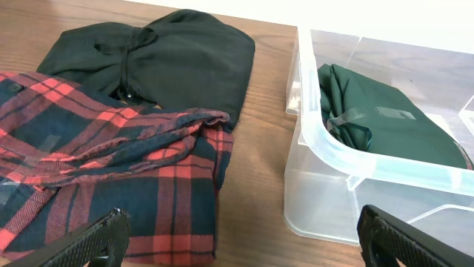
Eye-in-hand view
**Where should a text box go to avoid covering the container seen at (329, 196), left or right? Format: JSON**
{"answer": "left"}

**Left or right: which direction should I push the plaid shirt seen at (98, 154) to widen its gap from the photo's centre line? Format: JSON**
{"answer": "left"}

